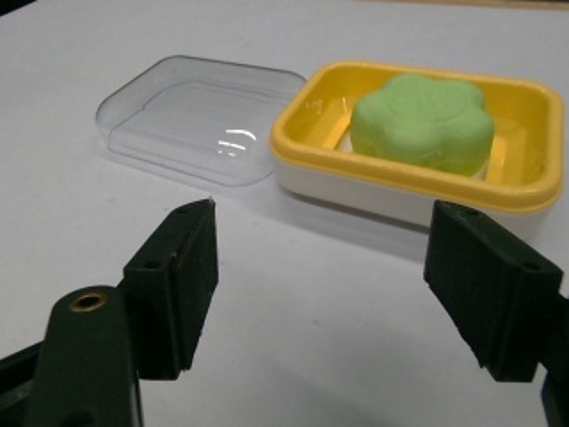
- yellow soap dish (x, y): (536, 107)
- the point at (552, 95) range from camera: 7.4 inches
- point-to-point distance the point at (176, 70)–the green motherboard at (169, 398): no green motherboard in view
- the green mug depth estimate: no green mug in this image
